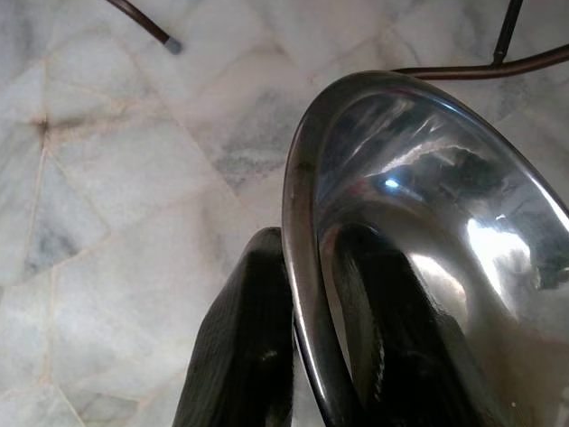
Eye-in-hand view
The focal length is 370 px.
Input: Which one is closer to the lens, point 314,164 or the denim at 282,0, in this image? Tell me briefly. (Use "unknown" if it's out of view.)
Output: unknown
